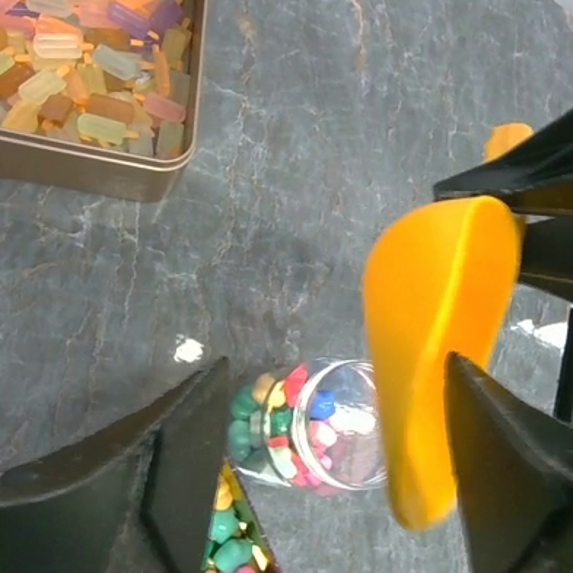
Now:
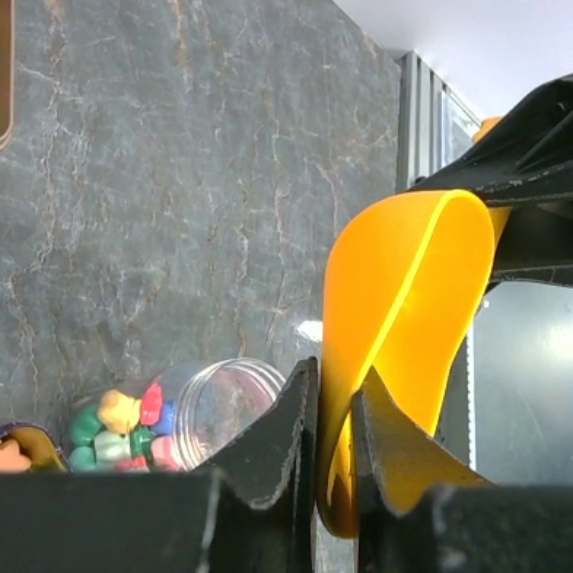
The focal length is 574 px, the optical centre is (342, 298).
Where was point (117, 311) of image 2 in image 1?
[282, 302]
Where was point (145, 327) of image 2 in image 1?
[306, 318]
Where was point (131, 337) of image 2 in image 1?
[293, 326]
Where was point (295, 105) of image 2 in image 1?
[477, 99]
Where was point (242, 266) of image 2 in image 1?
hidden
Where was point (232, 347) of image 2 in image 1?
hidden
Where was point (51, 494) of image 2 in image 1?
on the gripper
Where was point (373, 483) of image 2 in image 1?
on the gripper
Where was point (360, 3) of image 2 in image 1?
out of view
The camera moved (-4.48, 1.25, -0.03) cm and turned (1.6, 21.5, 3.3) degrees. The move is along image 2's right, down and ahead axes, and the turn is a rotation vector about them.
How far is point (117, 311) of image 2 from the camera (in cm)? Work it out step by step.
Same point in image 1: (282, 302)
Lens distortion: small
Without the rotation = (282, 302) rotated by (-1.6, -21.5, -3.3) degrees = (44, 330)
Shift in x = 44 - 117 = -73 px
Pixels from centre = 44 - 342 = -298 px
Depth = (focal length · move right - pixels from centre · move ahead) / shift = (574 · (-4.48) - (-298) · (-0.03)) / (-73) = (-2571.52 - 8.94) / (-73) = -2580.46 / (-73) = 35.3 cm
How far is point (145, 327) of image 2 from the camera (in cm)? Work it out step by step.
Same point in image 1: (306, 318)
Lens distortion: small
Without the rotation = (306, 318) rotated by (-1.6, -21.5, -3.3) degrees = (75, 346)
Shift in x = 75 - 145 = -70 px
Pixels from centre = 75 - 342 = -267 px
Depth = (focal length · move right - pixels from centre · move ahead) / shift = (574 · (-4.48) - (-267) · (-0.03)) / (-70) = (-2571.52 - 8.01) / (-70) = -2579.53 / (-70) = 36.9 cm
